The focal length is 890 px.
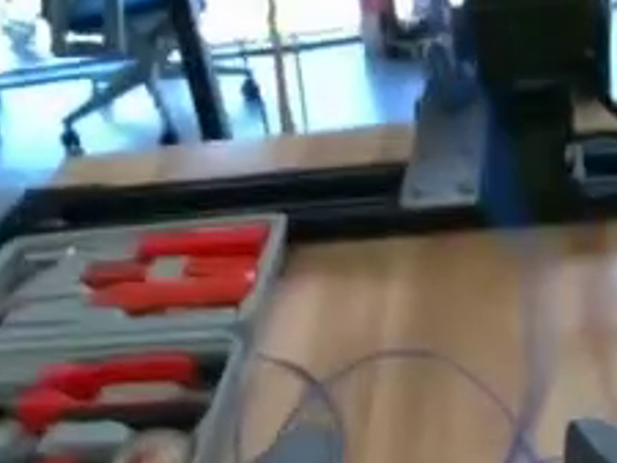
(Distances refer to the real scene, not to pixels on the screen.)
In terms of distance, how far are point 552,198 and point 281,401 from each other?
0.231 meters

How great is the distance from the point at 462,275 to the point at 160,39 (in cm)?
288.1

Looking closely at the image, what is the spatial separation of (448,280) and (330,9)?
3.272 m

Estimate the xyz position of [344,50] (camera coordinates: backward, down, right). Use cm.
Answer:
(-366.0, -72.0, 14.8)

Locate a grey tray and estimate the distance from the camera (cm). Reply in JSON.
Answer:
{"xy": [58, 409], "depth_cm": 46.8}

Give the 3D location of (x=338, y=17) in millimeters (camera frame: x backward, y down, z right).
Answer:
(-3685, -856, 127)

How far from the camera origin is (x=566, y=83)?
1.725 feet

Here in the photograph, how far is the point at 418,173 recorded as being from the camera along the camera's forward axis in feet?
2.059

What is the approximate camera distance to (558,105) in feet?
1.773

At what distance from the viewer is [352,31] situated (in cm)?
367.4

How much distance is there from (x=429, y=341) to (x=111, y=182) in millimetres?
340

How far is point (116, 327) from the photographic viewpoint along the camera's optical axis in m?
0.529

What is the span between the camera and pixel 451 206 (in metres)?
0.590

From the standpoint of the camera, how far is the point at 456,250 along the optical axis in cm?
57.5

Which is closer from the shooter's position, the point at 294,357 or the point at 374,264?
the point at 294,357

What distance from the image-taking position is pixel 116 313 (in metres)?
0.546

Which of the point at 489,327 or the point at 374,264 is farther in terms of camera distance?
the point at 374,264

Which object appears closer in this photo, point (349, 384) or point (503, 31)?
point (349, 384)
